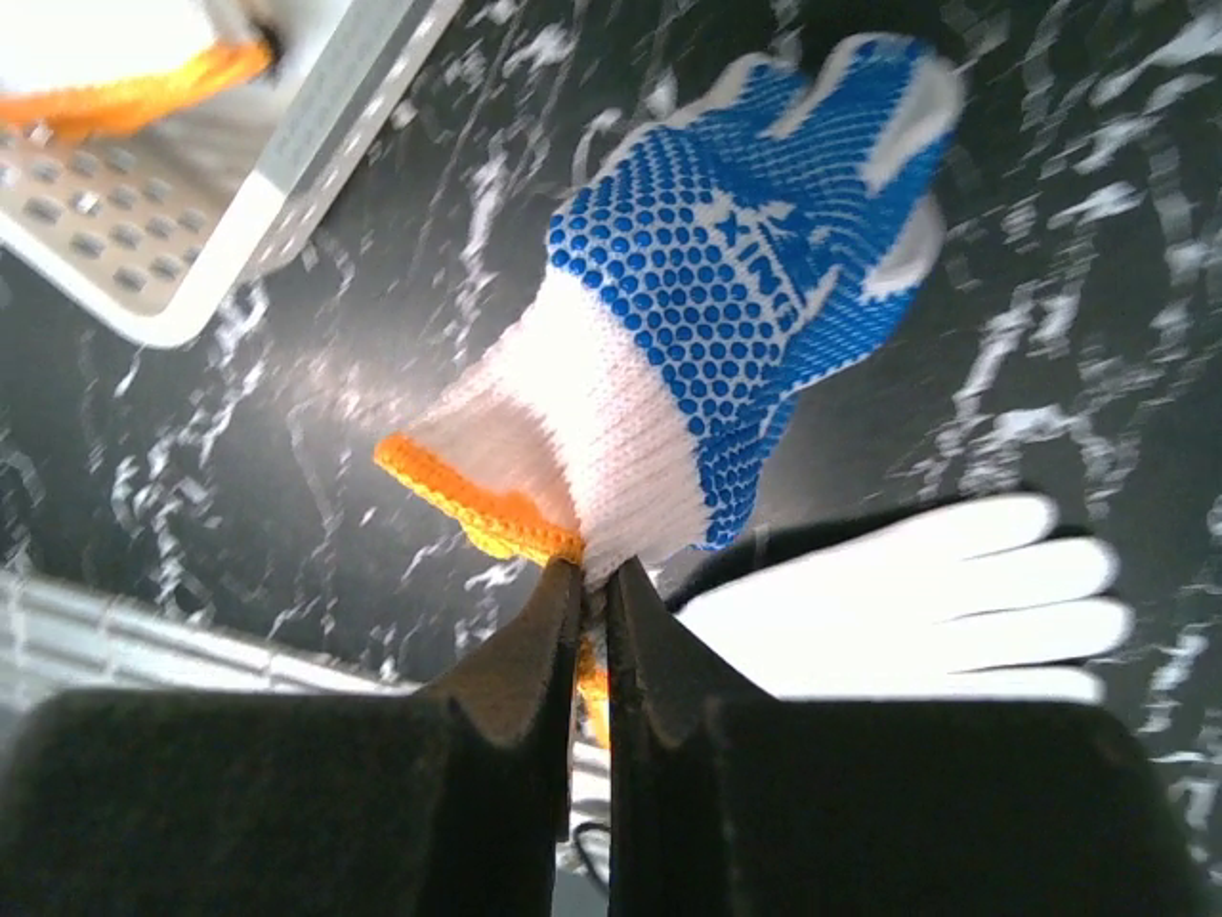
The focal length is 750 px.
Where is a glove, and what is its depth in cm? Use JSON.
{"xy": [930, 606], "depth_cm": 31.1}
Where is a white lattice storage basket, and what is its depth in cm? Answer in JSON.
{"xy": [146, 224], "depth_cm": 24.4}
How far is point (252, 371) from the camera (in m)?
0.311
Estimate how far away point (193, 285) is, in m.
0.208
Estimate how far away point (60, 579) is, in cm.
37.5
